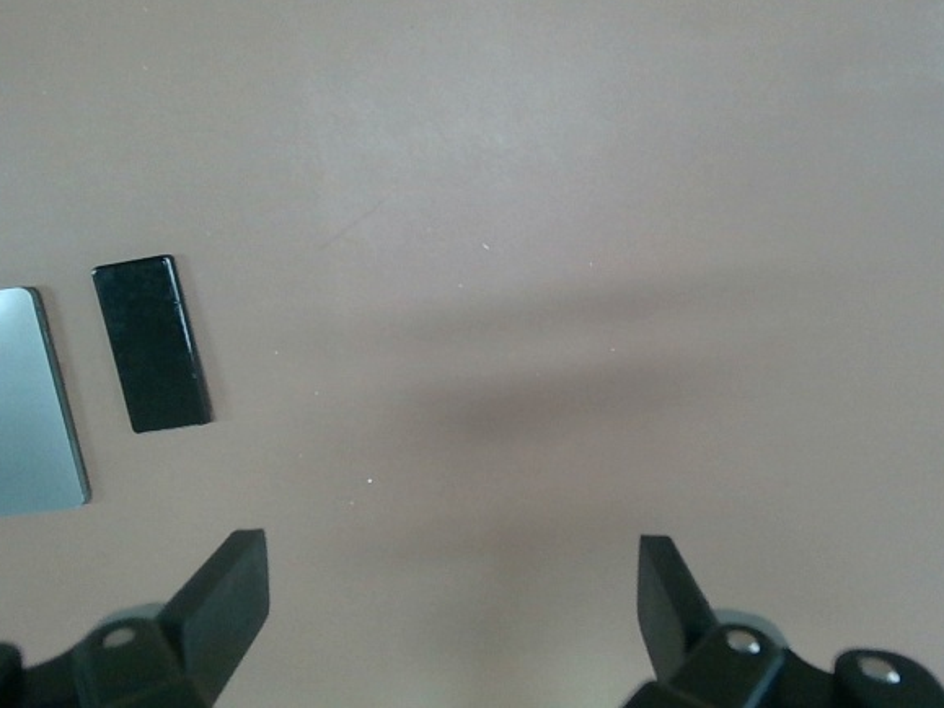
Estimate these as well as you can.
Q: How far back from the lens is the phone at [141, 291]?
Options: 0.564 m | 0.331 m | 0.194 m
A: 0.564 m
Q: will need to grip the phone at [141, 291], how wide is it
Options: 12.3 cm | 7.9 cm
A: 7.9 cm
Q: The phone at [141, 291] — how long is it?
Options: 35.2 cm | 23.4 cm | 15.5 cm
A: 15.5 cm
